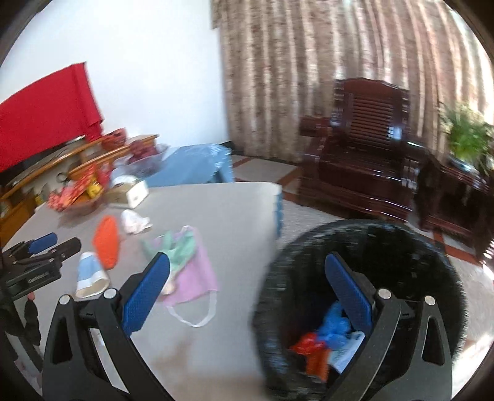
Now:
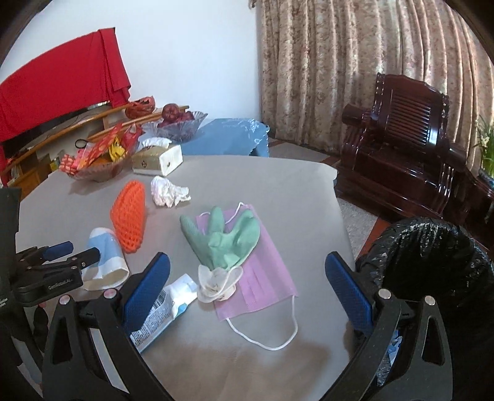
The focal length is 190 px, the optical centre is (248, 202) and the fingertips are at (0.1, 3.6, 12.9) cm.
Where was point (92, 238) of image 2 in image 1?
[82, 260]
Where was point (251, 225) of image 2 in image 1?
[189, 242]
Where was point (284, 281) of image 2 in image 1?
[208, 280]
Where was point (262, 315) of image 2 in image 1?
[191, 304]
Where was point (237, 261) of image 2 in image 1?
[178, 268]
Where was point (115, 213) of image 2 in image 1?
[96, 240]
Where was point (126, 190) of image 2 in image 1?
[103, 223]
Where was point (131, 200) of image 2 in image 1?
[107, 230]
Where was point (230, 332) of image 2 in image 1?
[170, 315]
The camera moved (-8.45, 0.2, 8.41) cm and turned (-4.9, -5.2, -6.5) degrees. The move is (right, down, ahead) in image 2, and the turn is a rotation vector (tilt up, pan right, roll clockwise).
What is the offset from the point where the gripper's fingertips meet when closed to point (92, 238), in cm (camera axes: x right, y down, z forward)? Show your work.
Same point in image 1: (82, 260)
Lens distortion: too large to triangulate
Depth by eye ≈ 19.1 cm
Right of the camera ≈ -21.3 cm
Down from the camera ≈ 5.0 cm
Offset = (right, down, depth) - fingertips = (-21.3, 5.0, 19.1) - (0.1, 3.6, 12.9) = (-21.4, 1.4, 6.2) cm
Would the fingertips close on that exact spot? no
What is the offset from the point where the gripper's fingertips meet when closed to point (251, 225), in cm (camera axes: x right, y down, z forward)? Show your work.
Same point in image 1: (189, 242)
Lens distortion: too large to triangulate
Depth by eye ≈ 24.7 cm
Right of the camera = (x - centre x) · depth / focal length = (251 - 248) · 24.7 / 190 = 0.4 cm
Down from the camera = (y - centre y) · depth / focal length = (225 - 202) · 24.7 / 190 = 3.0 cm
Offset = (right, down, depth) - fingertips = (0.4, 3.0, 24.7) - (0.1, 3.6, 12.9) = (0.3, -0.6, 11.8) cm
Would the fingertips close on that exact spot? no
